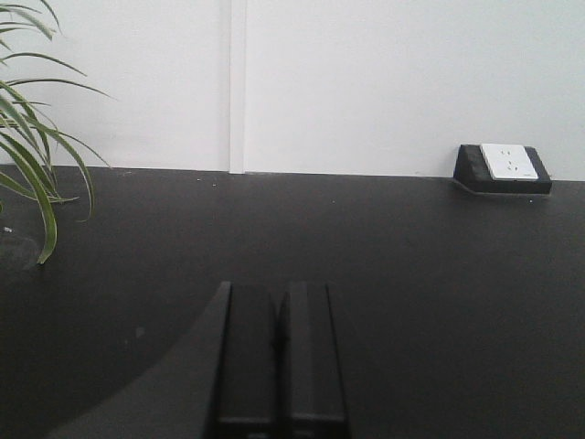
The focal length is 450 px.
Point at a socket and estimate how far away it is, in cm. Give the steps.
Pixel: (505, 165)
Endpoints: (485, 162), (531, 162)
Span in the image = 531 - 485 = 46 px
True span ≈ 8.9 cm
Distance = focal length × true span / span in the image = 450 × 8.9 / 46 = 87.1 cm
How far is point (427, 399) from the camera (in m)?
0.341
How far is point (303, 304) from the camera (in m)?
0.104
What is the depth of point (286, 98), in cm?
82.4
